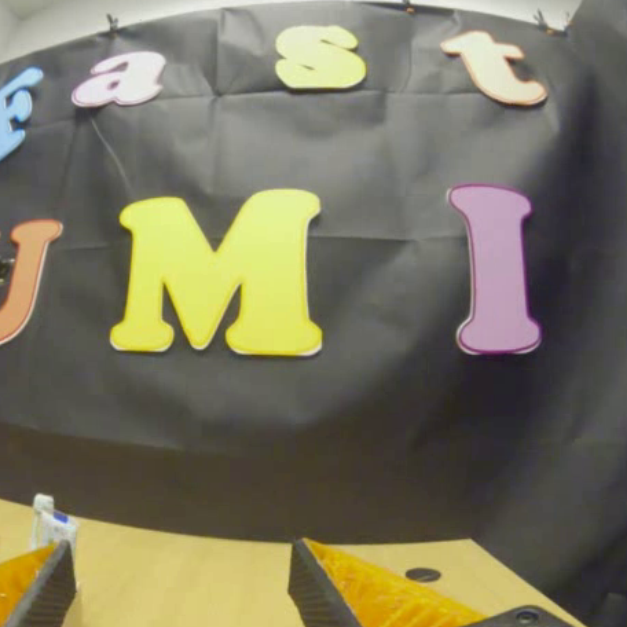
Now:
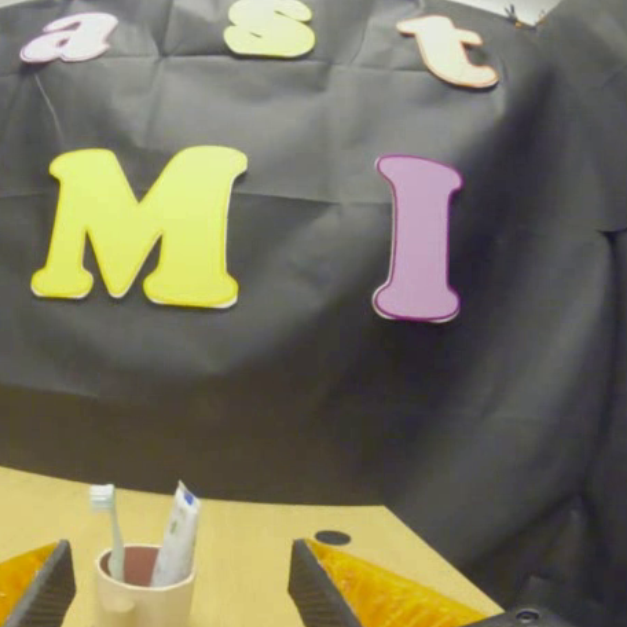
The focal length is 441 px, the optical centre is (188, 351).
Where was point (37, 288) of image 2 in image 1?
[117, 341]
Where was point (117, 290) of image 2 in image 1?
[199, 342]
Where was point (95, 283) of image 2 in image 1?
[176, 336]
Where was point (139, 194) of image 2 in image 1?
[214, 242]
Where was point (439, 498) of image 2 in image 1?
[526, 527]
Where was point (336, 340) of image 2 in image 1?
[423, 380]
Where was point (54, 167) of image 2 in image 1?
[124, 217]
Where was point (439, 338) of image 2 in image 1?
[522, 369]
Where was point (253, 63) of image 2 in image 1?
[310, 98]
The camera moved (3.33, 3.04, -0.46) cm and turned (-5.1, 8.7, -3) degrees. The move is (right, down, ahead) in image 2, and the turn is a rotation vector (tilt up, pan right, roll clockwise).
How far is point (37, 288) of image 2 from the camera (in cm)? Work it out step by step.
Same point in image 1: (117, 341)
Lens distortion: too large to triangulate
Estimated depth ~ 75.8 cm
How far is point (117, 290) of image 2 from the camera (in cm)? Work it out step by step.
Same point in image 1: (199, 342)
Lens distortion: too large to triangulate
Estimated depth ~ 73.7 cm
